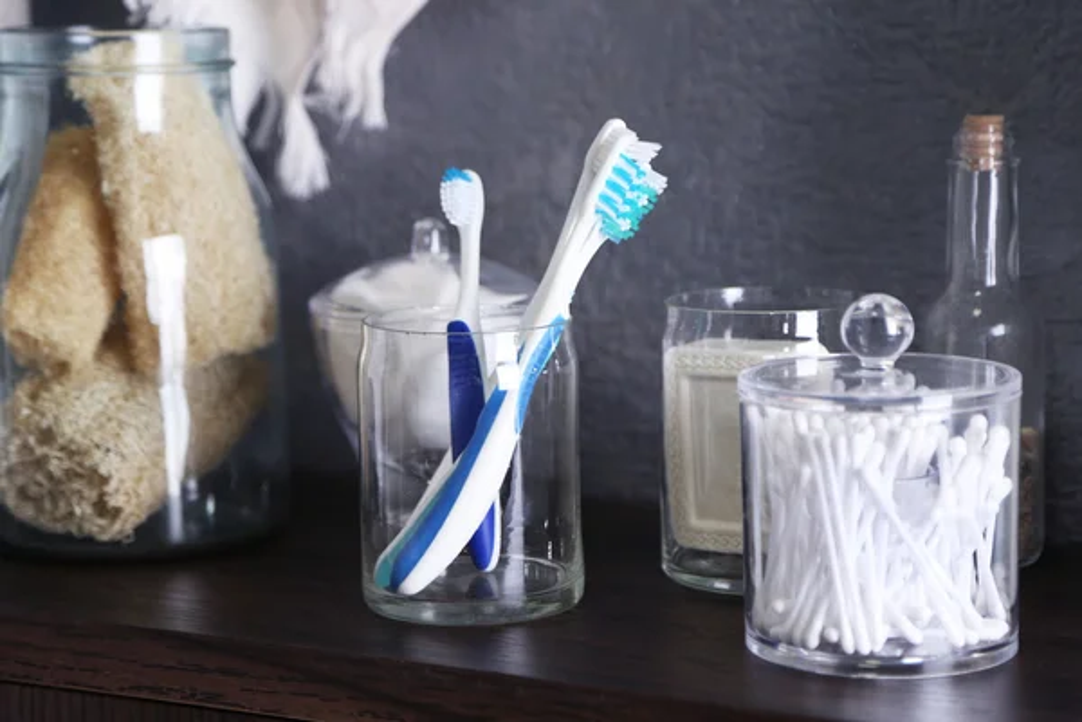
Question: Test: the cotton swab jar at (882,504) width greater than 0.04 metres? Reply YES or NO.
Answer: YES

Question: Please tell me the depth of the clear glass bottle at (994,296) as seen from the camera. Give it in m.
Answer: 0.932

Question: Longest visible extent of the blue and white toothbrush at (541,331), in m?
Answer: 0.181

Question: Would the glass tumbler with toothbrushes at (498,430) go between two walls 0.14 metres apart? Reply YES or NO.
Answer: YES

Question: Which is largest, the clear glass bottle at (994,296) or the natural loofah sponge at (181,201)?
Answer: clear glass bottle

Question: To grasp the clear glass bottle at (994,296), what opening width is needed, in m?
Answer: 0.040

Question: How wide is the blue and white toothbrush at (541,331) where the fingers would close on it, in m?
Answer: 0.013

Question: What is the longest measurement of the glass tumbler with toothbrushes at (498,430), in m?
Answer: 0.190

